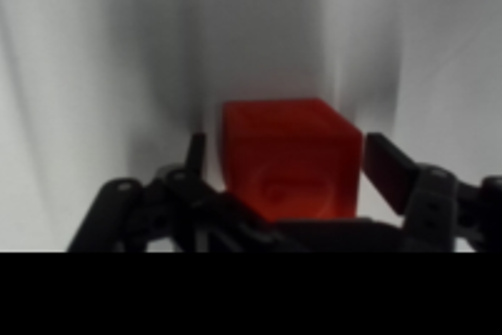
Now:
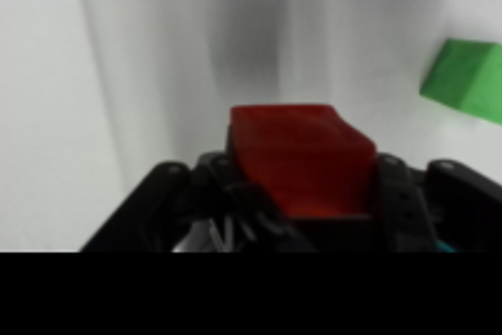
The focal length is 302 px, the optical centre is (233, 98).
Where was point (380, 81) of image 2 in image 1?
hidden
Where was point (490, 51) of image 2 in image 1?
out of view
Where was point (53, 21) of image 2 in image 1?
out of view
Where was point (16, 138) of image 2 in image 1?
out of view
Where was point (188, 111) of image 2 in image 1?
hidden
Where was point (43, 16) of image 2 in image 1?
out of view
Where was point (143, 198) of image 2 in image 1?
on the gripper
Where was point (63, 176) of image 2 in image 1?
out of view
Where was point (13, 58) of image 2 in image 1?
out of view
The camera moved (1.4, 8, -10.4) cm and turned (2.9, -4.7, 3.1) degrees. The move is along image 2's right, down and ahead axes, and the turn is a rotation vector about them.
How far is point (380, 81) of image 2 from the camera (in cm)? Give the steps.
Same point in image 1: hidden, so can't triangulate
Depth by eye: about 27.6 cm
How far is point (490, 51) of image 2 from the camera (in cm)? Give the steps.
Same point in image 1: out of view, so can't triangulate
Depth by eye: about 22.1 cm
